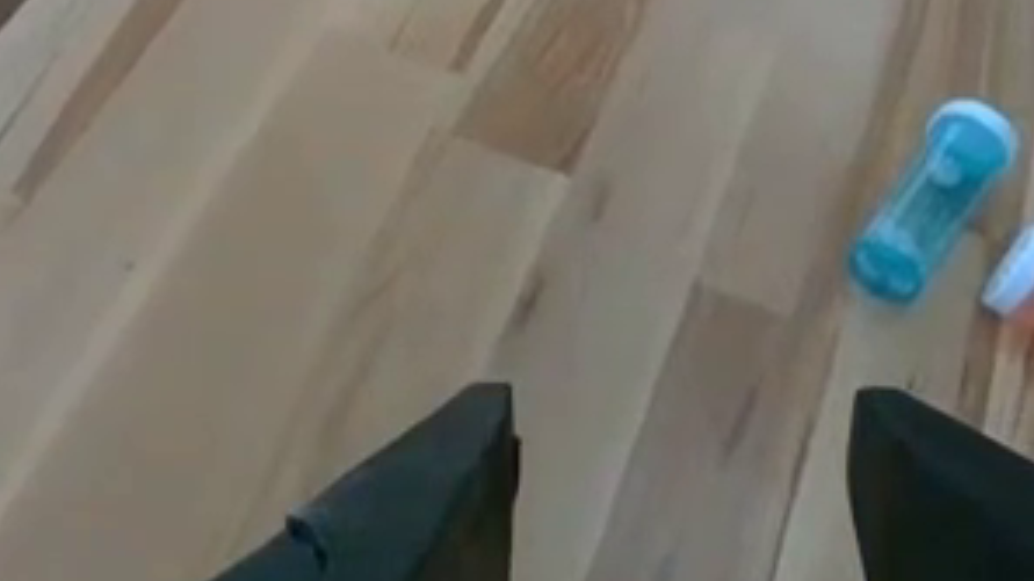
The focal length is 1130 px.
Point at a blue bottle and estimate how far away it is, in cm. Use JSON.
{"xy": [931, 200], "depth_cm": 32.7}
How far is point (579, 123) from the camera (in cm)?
34.6
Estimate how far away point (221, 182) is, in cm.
32.2
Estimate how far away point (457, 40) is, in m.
0.356
